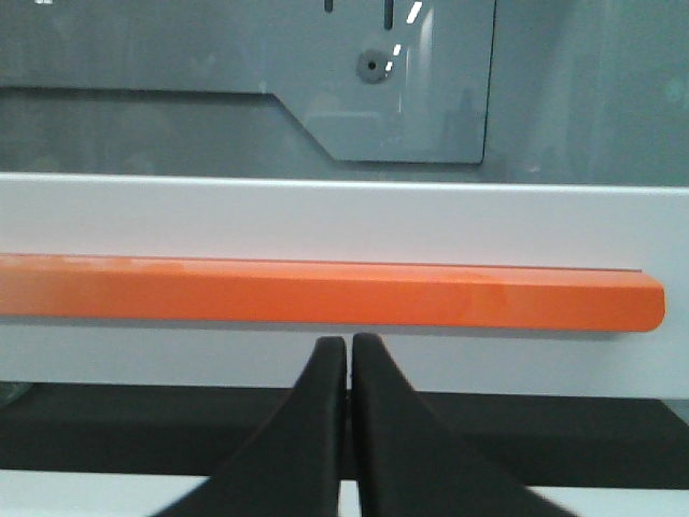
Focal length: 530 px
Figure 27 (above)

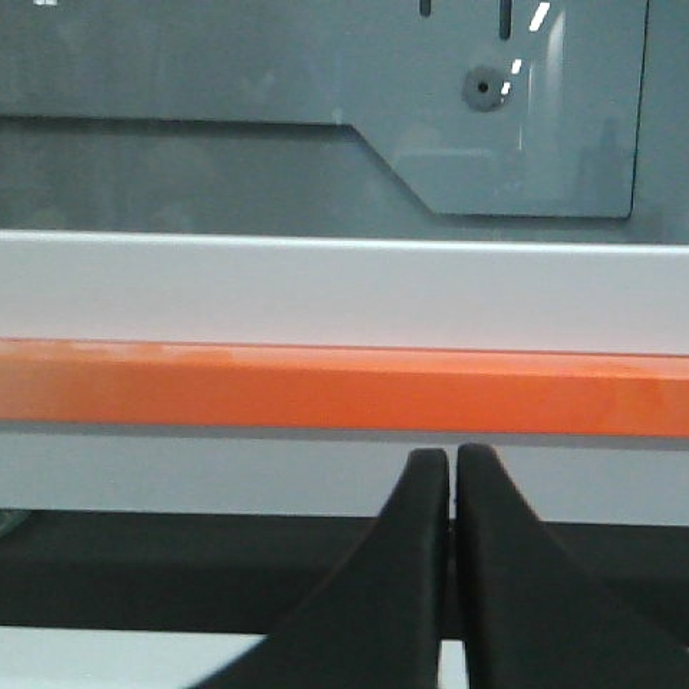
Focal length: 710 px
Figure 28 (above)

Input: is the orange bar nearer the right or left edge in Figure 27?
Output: Left
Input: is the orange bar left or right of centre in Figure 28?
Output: Left
